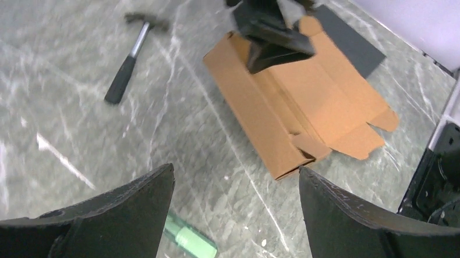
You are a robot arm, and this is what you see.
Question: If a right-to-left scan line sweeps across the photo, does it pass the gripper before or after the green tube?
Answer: Before

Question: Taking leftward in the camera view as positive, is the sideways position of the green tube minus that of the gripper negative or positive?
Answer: Positive

